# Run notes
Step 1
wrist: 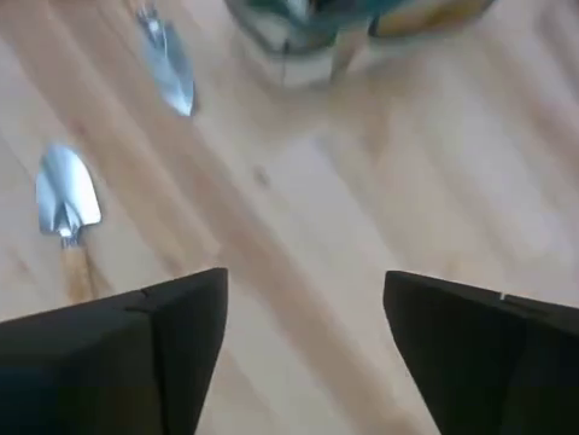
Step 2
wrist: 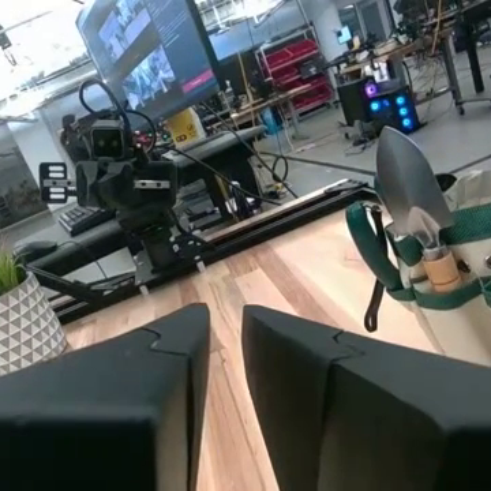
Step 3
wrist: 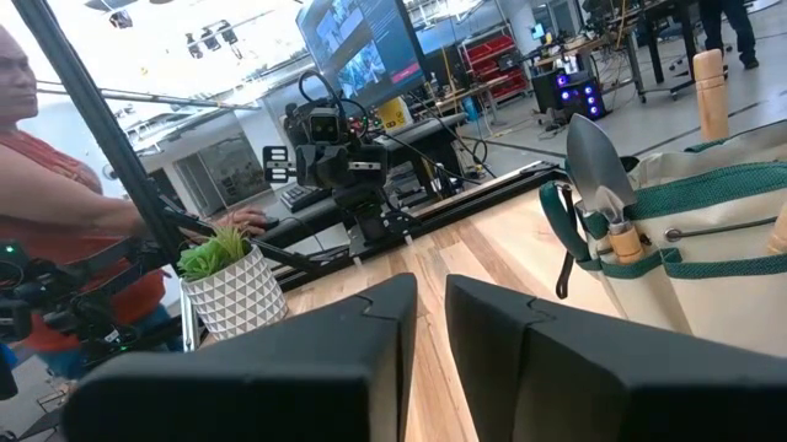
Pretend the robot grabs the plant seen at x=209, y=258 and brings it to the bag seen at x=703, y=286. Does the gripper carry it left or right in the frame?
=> right
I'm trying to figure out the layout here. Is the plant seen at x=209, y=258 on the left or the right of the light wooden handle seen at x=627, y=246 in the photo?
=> left
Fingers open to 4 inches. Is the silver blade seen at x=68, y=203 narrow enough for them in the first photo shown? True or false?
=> true
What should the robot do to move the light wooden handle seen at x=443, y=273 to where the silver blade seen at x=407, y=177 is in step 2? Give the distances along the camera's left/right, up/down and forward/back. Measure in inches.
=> left: 0.9, up: 2.2, back: 0.1
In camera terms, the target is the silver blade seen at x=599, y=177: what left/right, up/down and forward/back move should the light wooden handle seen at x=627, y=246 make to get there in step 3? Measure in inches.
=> left: 0.8, up: 1.8, back: 0.1
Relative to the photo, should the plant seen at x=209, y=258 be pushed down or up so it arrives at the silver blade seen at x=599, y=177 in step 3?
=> up
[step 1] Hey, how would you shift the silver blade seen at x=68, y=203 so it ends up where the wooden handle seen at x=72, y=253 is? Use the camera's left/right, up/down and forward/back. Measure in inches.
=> right: 0.2, down: 1.5, back: 0.1
